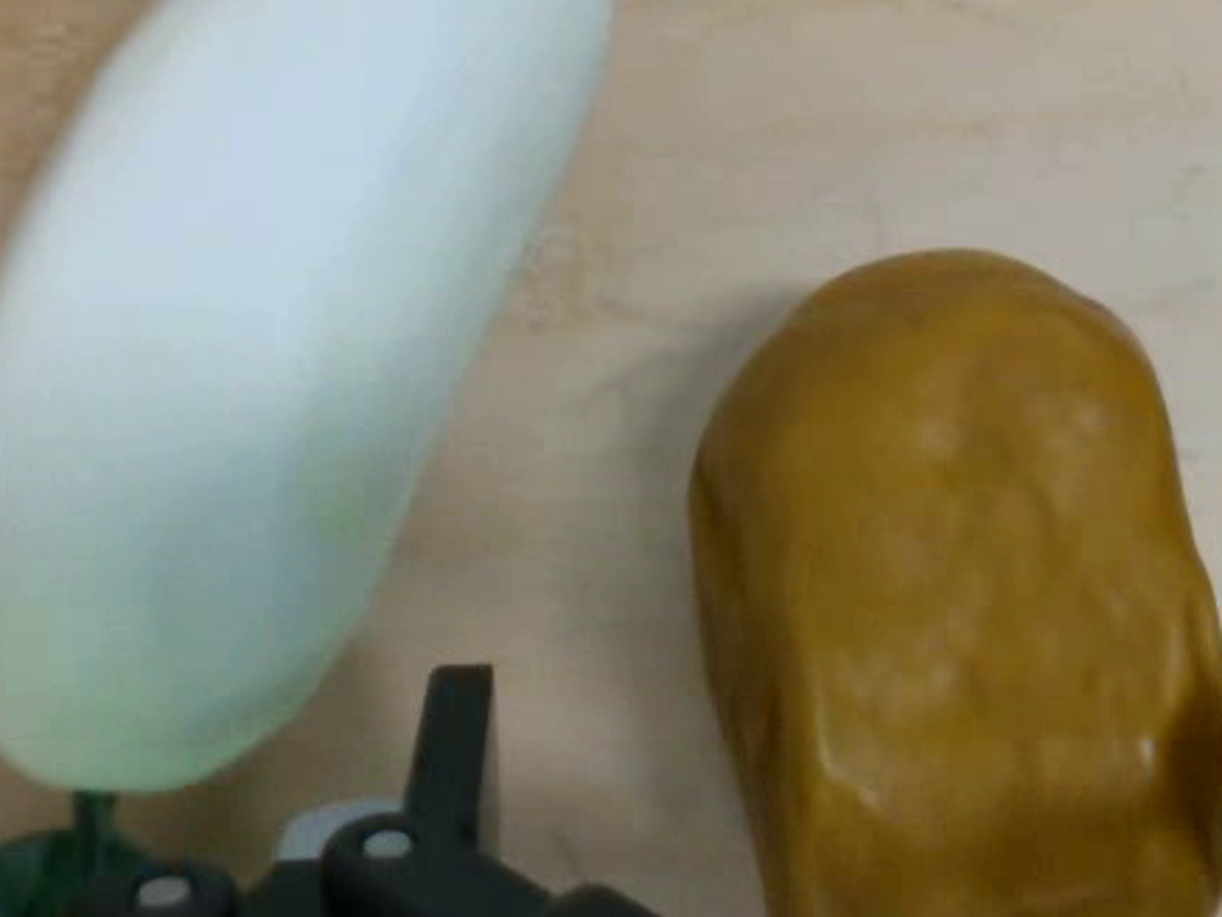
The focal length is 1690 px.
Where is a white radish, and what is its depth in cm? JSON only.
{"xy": [267, 307], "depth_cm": 18.6}
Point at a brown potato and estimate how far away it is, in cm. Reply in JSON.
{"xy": [968, 618], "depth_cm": 17.4}
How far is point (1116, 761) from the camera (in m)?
0.17
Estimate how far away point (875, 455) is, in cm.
18.0
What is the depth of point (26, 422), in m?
0.18
